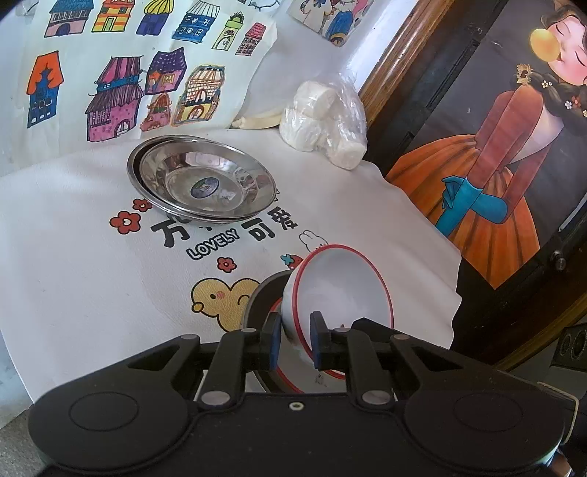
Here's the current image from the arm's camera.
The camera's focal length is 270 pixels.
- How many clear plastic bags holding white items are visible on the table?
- One bag
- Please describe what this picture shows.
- A black gripper holds a white, red-rimmed piece of tableware over a dark-rimmed one on a table with a white printed cover, with shiny metal dishware and a plastic bag of white items further back.
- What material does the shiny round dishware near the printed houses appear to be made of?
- Metal, possibly stainless steel
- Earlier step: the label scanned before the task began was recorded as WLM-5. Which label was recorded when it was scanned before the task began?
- The recorded label was WLM-5.
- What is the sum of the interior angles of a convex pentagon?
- The interior angles of a convex pentagon sum to 540 degrees.
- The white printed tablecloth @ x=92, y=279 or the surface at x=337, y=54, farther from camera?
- the surface at x=337, y=54
